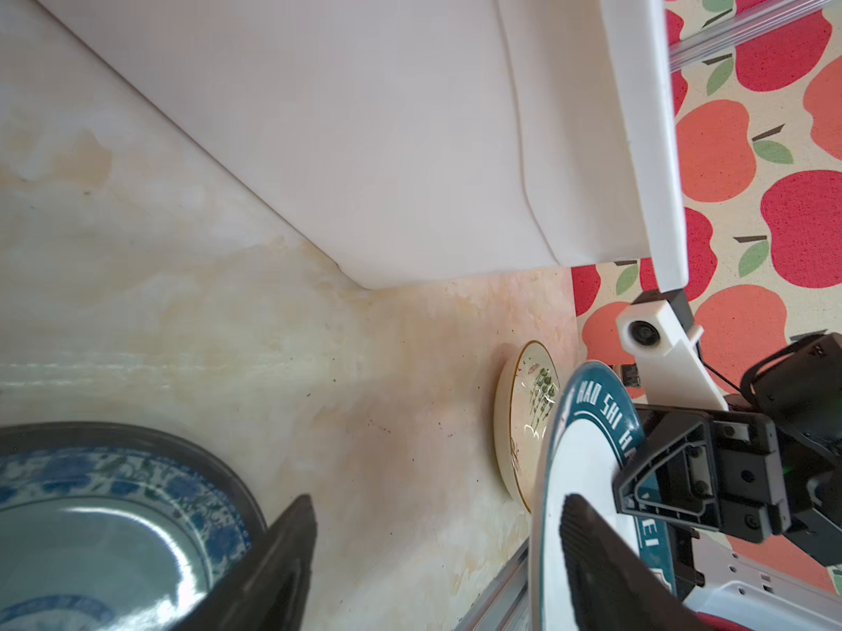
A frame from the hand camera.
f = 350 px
1. How far is the plate at <527, 384> laterally from where the fingertips are? Use a full sentence.
The arm's lateral step to align the jaws with the plate at <527, 384> is 10.8cm to the right.
2. How much reach is still needed along the approach axis to get level with the plate at <527, 384>? Use a full sentence.
The approach-axis offset between the TCP and the plate at <527, 384> is 29.4cm.
